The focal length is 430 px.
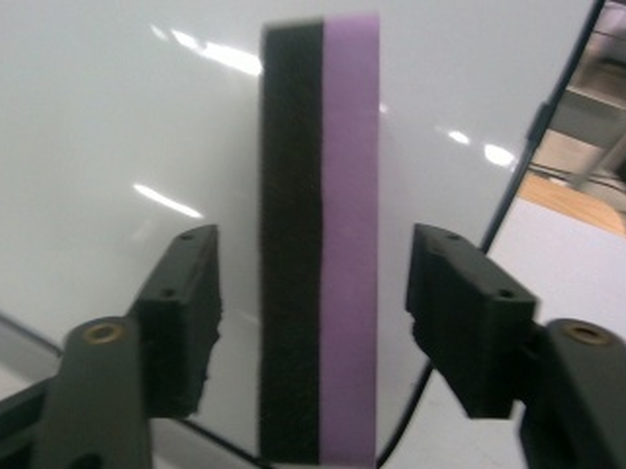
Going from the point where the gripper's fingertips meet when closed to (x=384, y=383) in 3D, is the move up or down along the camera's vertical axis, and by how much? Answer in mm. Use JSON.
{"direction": "down", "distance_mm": 43}

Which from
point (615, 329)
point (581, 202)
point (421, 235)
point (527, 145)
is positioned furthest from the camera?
point (581, 202)

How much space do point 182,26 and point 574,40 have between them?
0.131 meters

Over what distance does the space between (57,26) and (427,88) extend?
0.142m

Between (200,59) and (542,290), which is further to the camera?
(542,290)

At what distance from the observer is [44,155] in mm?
157

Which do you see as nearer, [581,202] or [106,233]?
[106,233]

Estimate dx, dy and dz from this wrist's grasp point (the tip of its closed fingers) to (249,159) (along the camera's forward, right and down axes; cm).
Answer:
(3.5, -2.2, -3.3)

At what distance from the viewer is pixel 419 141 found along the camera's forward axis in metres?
0.144

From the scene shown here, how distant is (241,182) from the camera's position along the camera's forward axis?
148 millimetres

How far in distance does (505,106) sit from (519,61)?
0.015 meters

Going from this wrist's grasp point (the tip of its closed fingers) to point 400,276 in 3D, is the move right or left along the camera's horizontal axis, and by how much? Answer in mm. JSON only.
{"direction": "right", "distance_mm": 28}

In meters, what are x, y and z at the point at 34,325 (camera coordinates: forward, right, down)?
(0.156, -0.109, 0.035)

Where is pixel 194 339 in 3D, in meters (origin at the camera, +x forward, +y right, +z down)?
(0.076, -0.022, 0.019)

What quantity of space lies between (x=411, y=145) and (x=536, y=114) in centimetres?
3.9

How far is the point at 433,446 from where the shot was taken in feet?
0.653

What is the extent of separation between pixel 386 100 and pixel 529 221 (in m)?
0.264

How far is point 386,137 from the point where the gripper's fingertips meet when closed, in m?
0.057

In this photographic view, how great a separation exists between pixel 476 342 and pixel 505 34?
11.1 centimetres

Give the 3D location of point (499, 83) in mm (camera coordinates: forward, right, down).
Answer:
(142, 60, -49)

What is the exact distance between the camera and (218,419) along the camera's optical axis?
148mm

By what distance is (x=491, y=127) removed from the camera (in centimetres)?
14.2

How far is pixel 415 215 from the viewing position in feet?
0.472

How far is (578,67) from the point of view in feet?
0.460

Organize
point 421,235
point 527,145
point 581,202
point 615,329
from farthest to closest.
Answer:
point 581,202, point 615,329, point 527,145, point 421,235

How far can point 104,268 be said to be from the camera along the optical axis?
15.3 centimetres

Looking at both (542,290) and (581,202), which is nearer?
(542,290)
